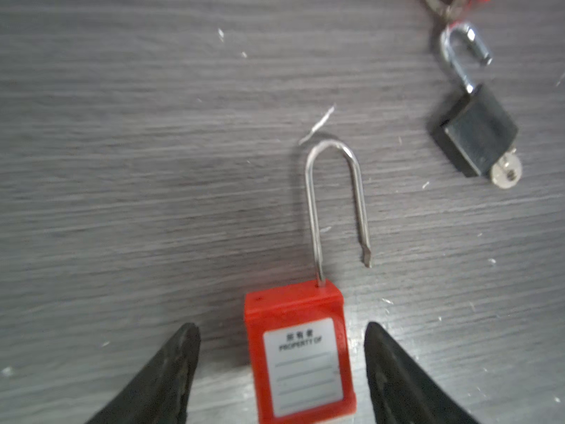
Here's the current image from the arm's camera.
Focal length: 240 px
> How far does the camera sit from the red padlock at pixel (x=297, y=352)?
A: 9 cm
B: 20 cm
C: 2 cm
D: 4 cm
A
> What distance separates the spot at (x=186, y=118) from the camera?
A: 17 cm
B: 6 cm
C: 10 cm
D: 29 cm
C
> Work out whether the spot at (x=382, y=404) or the spot at (x=236, y=301) is the more distant one.
A: the spot at (x=236, y=301)
B: the spot at (x=382, y=404)
A
> distance camera the spot at (x=552, y=209)
A: 8 cm
B: 13 cm
B
> Camera-to-spot at (x=56, y=150) range?
A: 4 cm
B: 9 cm
B
> Along the viewing direction, how far away is the spot at (x=90, y=311)?
A: 14 cm
B: 30 cm
C: 10 cm
D: 21 cm
C
> The spot at (x=186, y=118) is how far from the red padlock at pixel (x=297, y=352)?
A: 3 cm
B: 18 cm
C: 6 cm
D: 10 cm
D
> The spot at (x=274, y=272) and the spot at (x=552, y=209): distance?
A: 8 cm
B: 15 cm
C: 31 cm
B
